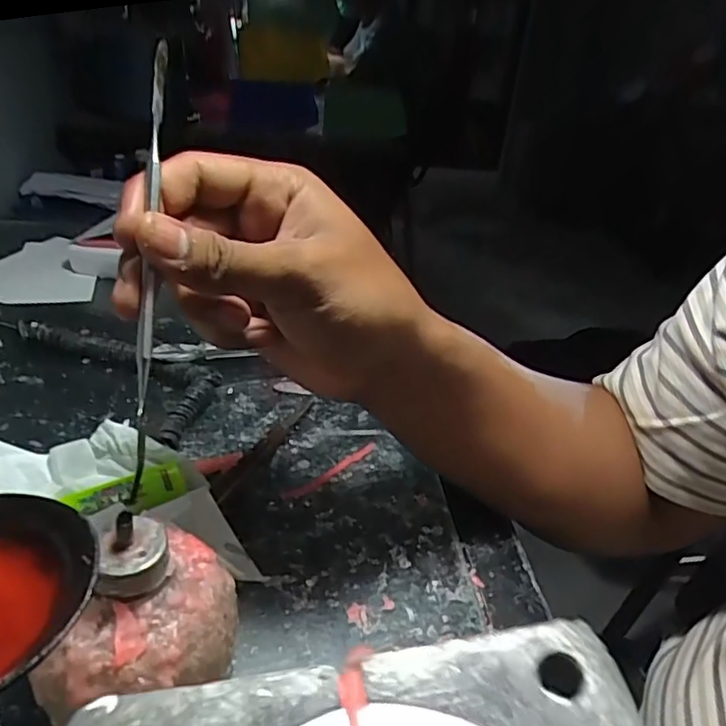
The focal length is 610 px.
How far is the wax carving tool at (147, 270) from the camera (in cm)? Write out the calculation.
Edges: (161, 38), (135, 502)
Real size parallel to the image plane ~ 16.9 cm
Size in pixels = sqrt((161 - 135)**2 + (502 - 38)**2) = 465 px
Distance from the camera = focal length * real size / size in pixels = 610 * 16.9 / 465 = 22.2 cm
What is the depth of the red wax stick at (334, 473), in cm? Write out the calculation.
Edges: (285, 499), (375, 446)
Real size parallel to the image plane ~ 6.4 cm
Size in pixels = sqrt((375 - 285)**2 + (499 - 446)**2) = 104 px
Distance from the camera = focal length * real size / size in pixels = 610 * 6.4 / 104 = 37.5 cm
